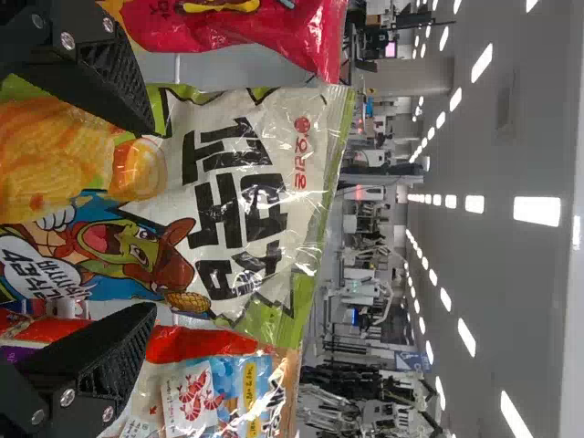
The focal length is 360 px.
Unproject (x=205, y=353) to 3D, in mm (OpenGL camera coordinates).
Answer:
(-59, -89, -233)

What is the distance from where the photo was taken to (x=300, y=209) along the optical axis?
8.26 inches

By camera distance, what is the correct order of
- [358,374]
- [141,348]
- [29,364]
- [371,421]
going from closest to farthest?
[29,364] < [141,348] < [371,421] < [358,374]

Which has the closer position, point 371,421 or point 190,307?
point 190,307

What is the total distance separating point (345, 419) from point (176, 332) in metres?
3.380

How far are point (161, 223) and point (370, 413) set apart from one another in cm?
331.6

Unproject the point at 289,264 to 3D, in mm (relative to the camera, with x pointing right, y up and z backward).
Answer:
(-4, -29, -220)

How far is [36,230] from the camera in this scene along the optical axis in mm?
180

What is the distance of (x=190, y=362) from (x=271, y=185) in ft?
0.412

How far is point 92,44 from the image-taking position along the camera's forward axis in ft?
0.378

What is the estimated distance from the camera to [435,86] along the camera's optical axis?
5.874 m

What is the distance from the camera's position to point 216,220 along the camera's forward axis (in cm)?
19.6

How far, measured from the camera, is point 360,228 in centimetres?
651.2

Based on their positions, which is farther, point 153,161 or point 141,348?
point 153,161

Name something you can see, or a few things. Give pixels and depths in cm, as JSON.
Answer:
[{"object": "shrimp-print bag", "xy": [191, 398], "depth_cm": 21.5}, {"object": "Gkobukchip", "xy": [228, 200], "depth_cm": 19.5}]

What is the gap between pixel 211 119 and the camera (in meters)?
0.207

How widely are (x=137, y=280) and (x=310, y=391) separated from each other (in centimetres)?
365.6

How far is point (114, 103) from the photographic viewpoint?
135 millimetres
